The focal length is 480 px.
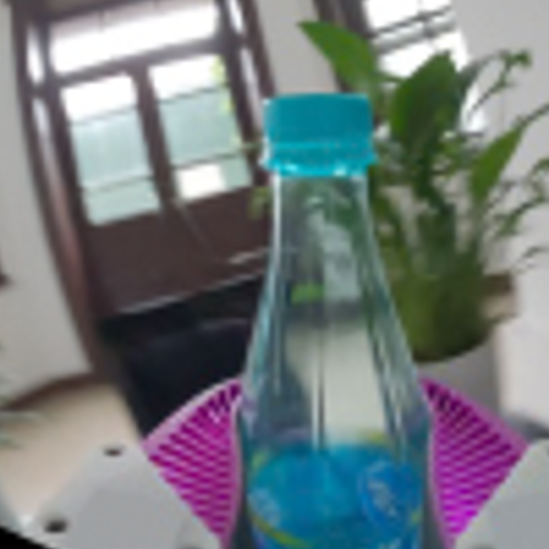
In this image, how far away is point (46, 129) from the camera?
3204mm

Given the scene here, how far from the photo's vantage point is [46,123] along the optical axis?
126.41 inches

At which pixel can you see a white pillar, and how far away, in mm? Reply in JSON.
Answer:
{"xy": [535, 13], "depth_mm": 891}

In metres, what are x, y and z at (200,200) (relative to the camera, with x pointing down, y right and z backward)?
(-0.554, -0.576, -3.635)

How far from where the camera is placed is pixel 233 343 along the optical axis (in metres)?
0.999

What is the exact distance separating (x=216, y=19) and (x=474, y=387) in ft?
12.064

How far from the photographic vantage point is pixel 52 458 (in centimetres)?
228.0

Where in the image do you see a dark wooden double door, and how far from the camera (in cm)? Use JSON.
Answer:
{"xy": [150, 150], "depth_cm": 352.5}

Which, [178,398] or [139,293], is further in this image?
[139,293]

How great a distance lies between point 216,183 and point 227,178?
0.314 feet

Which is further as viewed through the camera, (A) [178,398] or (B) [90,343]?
(B) [90,343]

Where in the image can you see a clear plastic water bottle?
[326,370]

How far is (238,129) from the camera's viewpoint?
11.857 feet

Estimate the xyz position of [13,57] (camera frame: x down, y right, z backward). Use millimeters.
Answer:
(-1499, -2024, -2946)

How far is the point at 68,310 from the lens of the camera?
3.373 meters

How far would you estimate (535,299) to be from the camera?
1240mm

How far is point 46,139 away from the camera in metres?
3.206

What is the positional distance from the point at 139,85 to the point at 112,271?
1.459 m

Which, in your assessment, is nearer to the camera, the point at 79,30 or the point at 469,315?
the point at 469,315

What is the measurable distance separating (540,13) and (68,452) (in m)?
2.799
